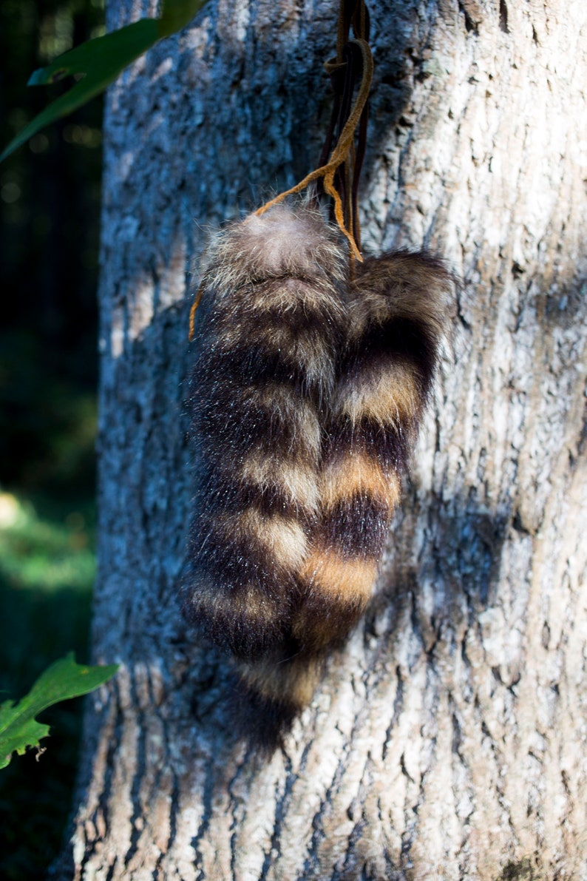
physical length of the hanging fur accessory at (260, 420) = 23.9 cm
